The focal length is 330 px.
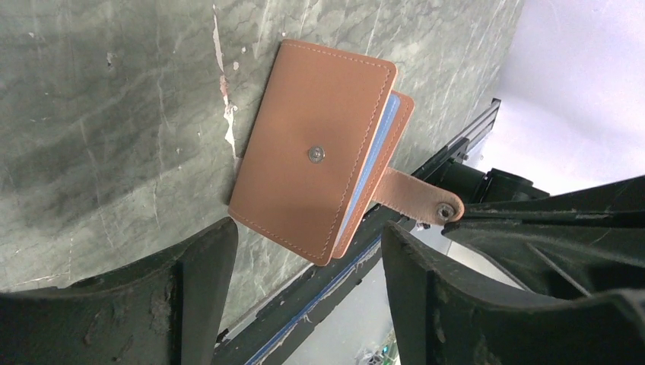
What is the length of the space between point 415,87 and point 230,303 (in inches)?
10.84

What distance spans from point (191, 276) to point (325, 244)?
85 mm

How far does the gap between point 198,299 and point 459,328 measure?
0.08 meters

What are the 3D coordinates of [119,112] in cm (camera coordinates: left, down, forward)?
(8.4, -3.0, 13.5)

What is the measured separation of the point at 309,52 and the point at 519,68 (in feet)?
2.09

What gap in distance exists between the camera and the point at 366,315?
555 millimetres

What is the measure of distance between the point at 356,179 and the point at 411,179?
2.9 cm

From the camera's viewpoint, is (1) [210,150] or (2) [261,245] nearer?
(1) [210,150]

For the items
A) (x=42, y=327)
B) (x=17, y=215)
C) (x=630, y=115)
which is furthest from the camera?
(x=630, y=115)

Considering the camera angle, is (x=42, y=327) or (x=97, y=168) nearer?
(x=42, y=327)

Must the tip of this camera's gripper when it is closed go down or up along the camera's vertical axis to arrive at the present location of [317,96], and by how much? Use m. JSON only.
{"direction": "up", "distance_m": 0.063}

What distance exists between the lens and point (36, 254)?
13.3 cm

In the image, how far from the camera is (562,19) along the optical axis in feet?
1.85

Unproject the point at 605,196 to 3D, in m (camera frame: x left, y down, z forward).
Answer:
(-0.124, 0.005, 0.142)

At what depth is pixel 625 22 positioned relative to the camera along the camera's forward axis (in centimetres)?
51.7

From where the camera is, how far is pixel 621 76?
1.797ft

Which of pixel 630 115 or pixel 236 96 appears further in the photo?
pixel 630 115

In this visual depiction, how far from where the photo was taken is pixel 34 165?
0.396ft

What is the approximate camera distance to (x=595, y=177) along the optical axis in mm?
634

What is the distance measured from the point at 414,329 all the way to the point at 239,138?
13.9 centimetres

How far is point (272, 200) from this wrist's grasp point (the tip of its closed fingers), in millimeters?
43

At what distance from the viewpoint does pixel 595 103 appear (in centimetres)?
58.5

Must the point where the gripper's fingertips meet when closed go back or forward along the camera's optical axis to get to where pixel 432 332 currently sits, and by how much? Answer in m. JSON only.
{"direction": "back", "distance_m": 0.068}

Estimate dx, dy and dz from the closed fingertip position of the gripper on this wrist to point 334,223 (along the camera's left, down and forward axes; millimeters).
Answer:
(-13, 2, 19)

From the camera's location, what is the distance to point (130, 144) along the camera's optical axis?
14.4 centimetres

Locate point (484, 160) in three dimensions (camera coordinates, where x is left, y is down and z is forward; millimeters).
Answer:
(-388, -59, 779)

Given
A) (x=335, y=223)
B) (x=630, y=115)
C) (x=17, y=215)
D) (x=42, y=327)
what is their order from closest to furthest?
(x=42, y=327), (x=17, y=215), (x=335, y=223), (x=630, y=115)
